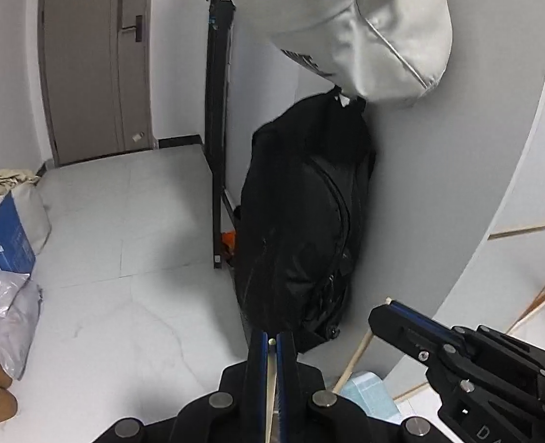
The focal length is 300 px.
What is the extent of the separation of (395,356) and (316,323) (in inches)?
5.91

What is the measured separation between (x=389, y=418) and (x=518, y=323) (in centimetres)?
115.9

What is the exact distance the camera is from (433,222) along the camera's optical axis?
335 mm

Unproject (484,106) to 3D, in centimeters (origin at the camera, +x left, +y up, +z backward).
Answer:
(-21.6, 12.9, -23.7)

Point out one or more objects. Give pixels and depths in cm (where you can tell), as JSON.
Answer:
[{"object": "blue mat", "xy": [362, 398]}, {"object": "black backpack", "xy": [305, 238], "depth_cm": 39.7}, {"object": "hanging white bag", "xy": [362, 20], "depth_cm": 22.8}, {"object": "pale wooden chopstick", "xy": [268, 403]}]

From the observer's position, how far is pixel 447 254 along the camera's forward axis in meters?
0.316

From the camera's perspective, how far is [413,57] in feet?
0.785

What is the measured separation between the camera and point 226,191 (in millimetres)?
1500

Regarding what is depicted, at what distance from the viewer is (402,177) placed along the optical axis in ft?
1.245

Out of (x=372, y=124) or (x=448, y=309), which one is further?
(x=372, y=124)

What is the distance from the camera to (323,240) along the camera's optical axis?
387 millimetres

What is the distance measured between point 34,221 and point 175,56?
4.950ft

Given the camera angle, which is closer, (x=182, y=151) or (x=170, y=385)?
(x=170, y=385)

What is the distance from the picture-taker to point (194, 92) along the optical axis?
213.3 centimetres

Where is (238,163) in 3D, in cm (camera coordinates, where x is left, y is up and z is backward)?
(14.0, 24.0, -121.9)

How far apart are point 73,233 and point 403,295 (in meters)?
1.518

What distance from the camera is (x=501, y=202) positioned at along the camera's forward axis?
0.784 ft

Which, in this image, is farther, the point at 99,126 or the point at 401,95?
the point at 99,126
